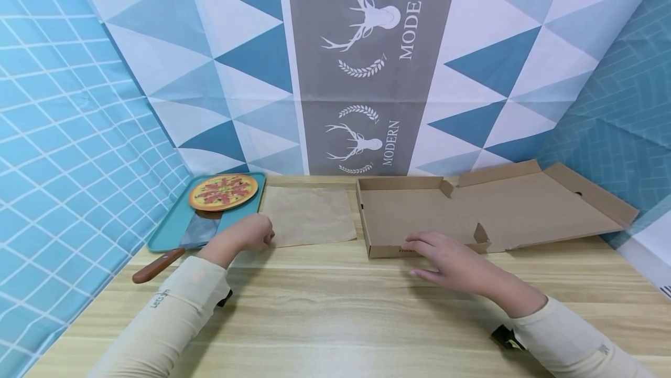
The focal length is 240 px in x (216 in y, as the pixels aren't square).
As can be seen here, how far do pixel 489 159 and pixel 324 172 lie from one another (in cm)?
47.6

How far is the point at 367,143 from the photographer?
0.665 m

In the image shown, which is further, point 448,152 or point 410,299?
point 448,152

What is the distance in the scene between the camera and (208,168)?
747mm

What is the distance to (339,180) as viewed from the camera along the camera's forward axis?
2.385ft

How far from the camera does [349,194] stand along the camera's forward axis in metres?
0.661

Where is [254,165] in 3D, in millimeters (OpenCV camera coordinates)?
(-263, -77, 735)

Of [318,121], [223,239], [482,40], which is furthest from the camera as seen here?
[318,121]

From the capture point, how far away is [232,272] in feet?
1.545

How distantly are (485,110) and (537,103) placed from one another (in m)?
0.112

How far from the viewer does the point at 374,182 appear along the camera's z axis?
0.649 m

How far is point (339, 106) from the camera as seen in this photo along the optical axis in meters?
0.595

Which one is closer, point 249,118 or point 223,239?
point 223,239

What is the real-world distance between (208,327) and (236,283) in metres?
0.080

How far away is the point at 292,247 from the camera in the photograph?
522mm

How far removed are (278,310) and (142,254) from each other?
32.8cm

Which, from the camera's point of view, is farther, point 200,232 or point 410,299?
point 200,232

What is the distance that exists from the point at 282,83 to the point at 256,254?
0.424 meters

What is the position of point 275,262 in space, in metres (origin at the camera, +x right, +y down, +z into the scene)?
(-0.132, 0.165, 0.490)

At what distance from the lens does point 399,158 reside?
69.7cm

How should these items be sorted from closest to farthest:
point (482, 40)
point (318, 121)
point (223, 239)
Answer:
1. point (223, 239)
2. point (482, 40)
3. point (318, 121)

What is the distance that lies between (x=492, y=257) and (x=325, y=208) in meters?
0.384

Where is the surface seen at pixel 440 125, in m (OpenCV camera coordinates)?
(0.252, -0.178, 0.616)
